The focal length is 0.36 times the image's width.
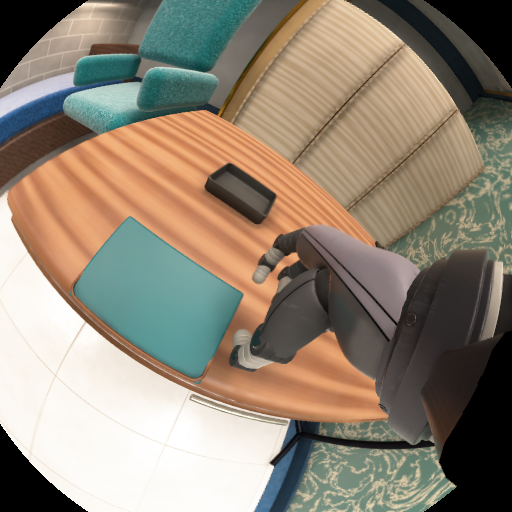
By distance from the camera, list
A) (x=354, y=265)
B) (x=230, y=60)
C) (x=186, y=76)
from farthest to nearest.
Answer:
(x=230, y=60), (x=186, y=76), (x=354, y=265)

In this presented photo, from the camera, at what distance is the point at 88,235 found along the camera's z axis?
0.155 m

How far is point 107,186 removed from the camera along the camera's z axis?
0.195 metres

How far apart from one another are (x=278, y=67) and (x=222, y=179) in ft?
3.184

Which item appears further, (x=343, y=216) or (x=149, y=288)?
(x=343, y=216)

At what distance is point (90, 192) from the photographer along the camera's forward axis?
0.175 m

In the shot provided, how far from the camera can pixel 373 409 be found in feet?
0.757

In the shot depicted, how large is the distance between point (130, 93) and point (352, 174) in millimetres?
1446

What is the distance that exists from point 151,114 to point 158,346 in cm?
101.0

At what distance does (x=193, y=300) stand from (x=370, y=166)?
1.204 metres

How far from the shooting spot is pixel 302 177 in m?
0.576

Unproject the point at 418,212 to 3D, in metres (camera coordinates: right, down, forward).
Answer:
(1.149, -0.308, 0.921)

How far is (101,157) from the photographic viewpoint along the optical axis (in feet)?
0.680

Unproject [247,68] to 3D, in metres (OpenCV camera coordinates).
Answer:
(-0.066, -1.448, 0.895)

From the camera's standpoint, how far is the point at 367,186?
3.198 ft

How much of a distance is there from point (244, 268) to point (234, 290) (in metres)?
0.098

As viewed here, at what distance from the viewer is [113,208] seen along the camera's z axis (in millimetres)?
188

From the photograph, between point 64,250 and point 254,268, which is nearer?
point 64,250

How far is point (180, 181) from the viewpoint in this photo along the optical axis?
276 mm

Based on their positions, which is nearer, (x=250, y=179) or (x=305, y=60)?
(x=250, y=179)

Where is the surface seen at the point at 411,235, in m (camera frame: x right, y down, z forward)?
(1.129, -0.149, 1.000)

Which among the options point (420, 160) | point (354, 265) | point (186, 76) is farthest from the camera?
point (420, 160)

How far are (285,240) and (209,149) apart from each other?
1.158 feet
